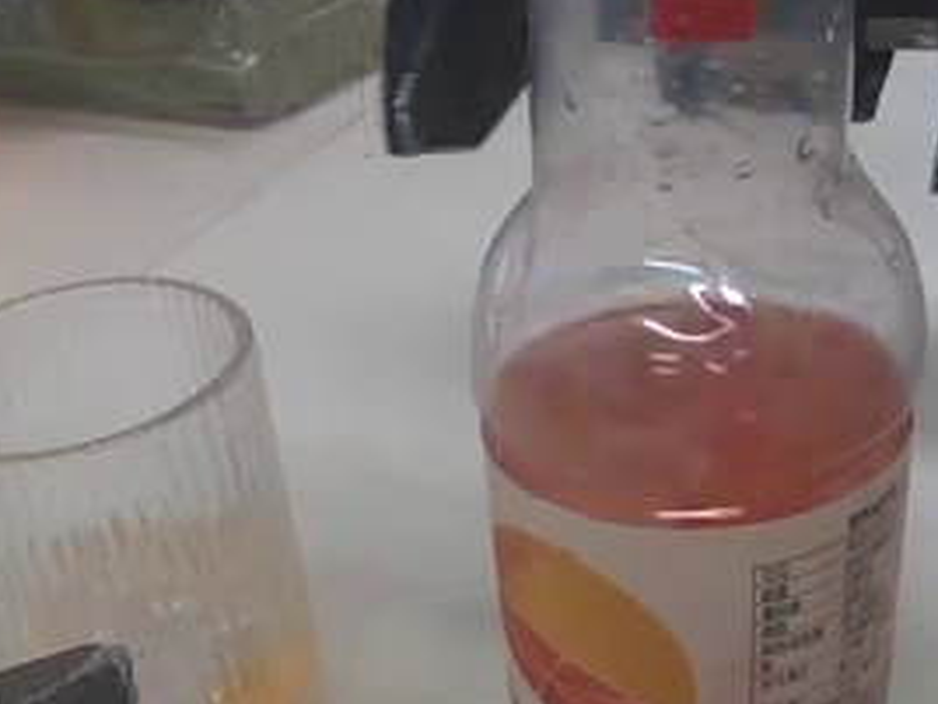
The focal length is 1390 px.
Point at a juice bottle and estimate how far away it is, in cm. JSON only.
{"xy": [698, 309], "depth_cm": 17.2}
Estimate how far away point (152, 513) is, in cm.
23.7
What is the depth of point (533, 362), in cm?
18.1
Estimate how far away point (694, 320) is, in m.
0.17
